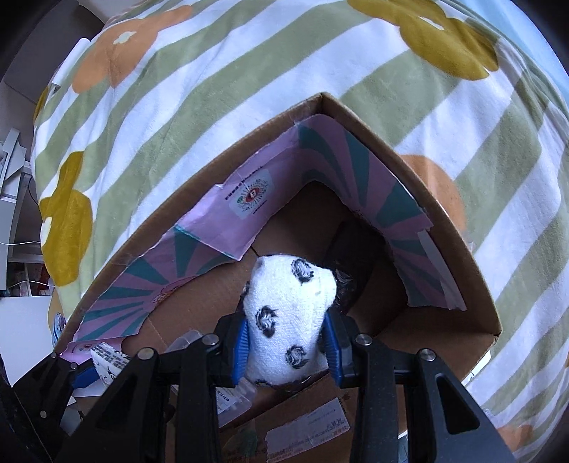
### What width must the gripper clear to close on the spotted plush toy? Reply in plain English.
The spotted plush toy is roughly 3.4 cm across.

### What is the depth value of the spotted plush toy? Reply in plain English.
From the lens, the spotted plush toy is about 9.2 cm away.

